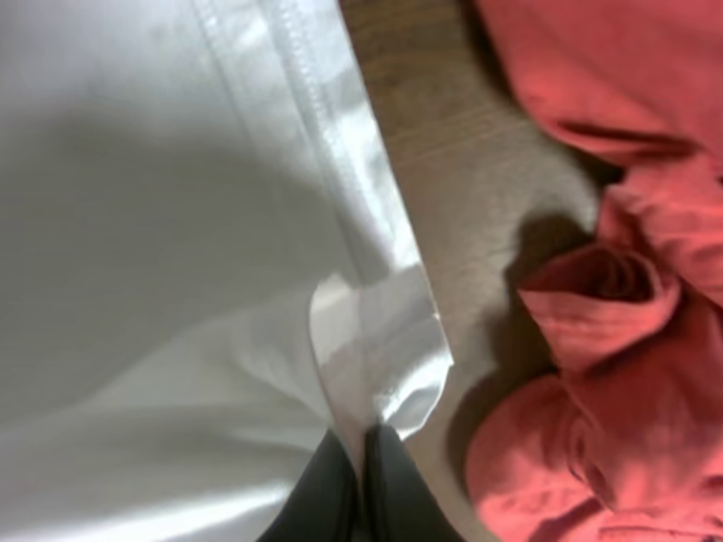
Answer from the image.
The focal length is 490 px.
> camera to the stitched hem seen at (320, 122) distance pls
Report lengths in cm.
17.4cm
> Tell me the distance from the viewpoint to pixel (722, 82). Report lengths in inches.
6.9in
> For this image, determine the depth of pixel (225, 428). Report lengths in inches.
8.4in
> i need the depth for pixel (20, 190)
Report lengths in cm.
17.5cm
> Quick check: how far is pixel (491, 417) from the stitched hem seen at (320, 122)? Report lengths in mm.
147mm
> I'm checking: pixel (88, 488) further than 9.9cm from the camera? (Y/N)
Y
